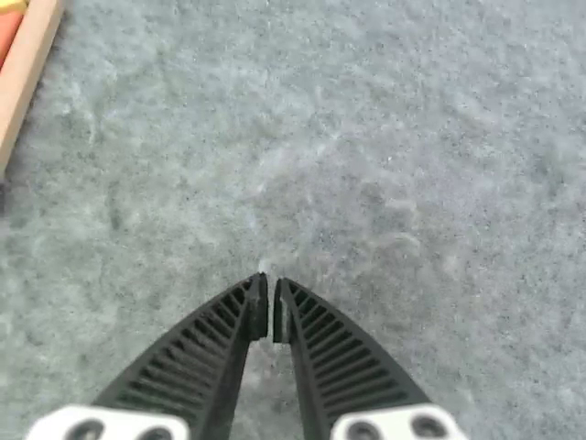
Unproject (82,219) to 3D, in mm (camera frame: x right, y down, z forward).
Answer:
(-79, 2, 160)

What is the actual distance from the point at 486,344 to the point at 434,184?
7.7 cm

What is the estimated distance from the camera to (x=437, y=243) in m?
0.195

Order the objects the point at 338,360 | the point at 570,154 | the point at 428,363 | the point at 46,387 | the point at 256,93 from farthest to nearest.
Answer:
the point at 570,154
the point at 256,93
the point at 428,363
the point at 46,387
the point at 338,360

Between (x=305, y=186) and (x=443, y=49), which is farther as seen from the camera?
(x=443, y=49)

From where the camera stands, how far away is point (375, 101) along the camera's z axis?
0.215 m

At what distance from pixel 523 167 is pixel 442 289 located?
9.0cm

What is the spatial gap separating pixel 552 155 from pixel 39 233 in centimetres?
25.4

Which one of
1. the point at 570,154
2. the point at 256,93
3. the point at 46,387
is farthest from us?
the point at 570,154

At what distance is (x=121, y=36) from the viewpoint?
19.2cm

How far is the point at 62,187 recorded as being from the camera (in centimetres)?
16.2

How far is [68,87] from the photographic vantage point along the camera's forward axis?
17.7 centimetres

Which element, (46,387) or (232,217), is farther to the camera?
(232,217)

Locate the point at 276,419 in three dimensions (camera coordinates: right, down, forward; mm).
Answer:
(-5, 74, 152)

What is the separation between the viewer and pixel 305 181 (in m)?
0.189

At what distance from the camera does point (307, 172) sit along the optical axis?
0.625 feet

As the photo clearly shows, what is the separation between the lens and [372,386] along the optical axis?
0.280 feet

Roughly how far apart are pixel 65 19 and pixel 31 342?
0.457ft

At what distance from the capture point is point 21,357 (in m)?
0.139

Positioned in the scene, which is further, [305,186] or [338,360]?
[305,186]

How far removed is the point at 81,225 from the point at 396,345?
0.438 feet

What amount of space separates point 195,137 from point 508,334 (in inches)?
6.48

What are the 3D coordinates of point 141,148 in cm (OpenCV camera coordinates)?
(-6.2, -2.8, 17.5)
